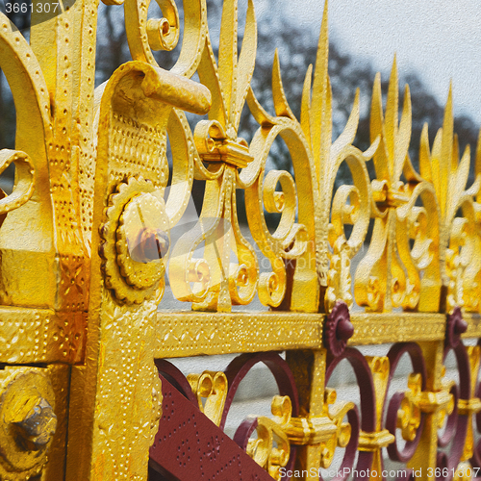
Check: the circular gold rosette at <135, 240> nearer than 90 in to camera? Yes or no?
yes
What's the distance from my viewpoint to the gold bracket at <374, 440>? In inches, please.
69.3
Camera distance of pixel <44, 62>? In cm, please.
116.0
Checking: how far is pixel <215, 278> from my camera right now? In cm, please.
136.5
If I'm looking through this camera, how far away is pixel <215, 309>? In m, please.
1.360
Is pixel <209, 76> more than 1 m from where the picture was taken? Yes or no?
yes
